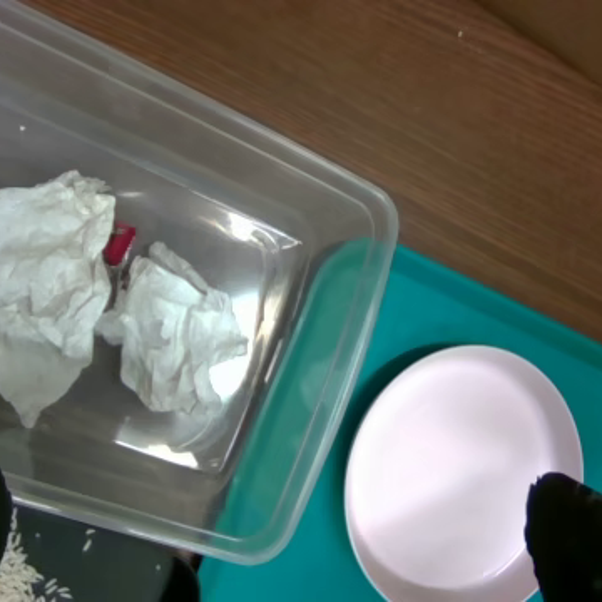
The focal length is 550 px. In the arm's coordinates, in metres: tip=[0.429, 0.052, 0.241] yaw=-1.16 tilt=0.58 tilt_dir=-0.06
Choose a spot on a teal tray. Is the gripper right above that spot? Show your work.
Teal tray: pixel (442, 311)
Going straight down, the gripper lands at: (155, 382)
Error right in the picture ≈ 0.204 m
Error up in the picture ≈ 0.044 m
Picture right, in the arm's axes = (cos(yaw), sin(yaw)) = (cos(-1.16), sin(-1.16)) = (0.399, -0.917)
Picture up, in the arm's axes = (-sin(yaw), cos(yaw)) = (0.917, 0.399)
Move = error right × picture right + error up × picture up = 0.204 × (0.399, -0.917) + 0.044 × (0.917, 0.399) = (0.122, -0.170) m
Goal = tip + move = (0.429, 0.052) + (0.122, -0.170) = (0.551, -0.118) m
Distance to move = √(0.122² + (-0.170)²) = 0.209 m
Lined up (within 0.02 m)? 0.209 ≥ 0.02, so no
